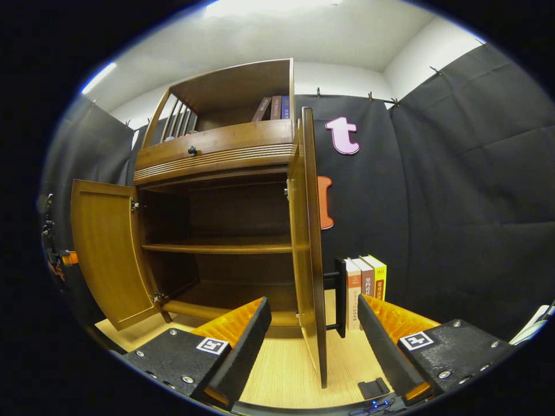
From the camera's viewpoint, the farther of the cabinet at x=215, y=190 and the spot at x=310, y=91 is the spot at x=310, y=91.
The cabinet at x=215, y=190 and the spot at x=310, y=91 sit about 0.903 m from each other.
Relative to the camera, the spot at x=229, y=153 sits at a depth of 0.399 m.
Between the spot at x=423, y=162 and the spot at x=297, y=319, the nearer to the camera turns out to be the spot at x=297, y=319.
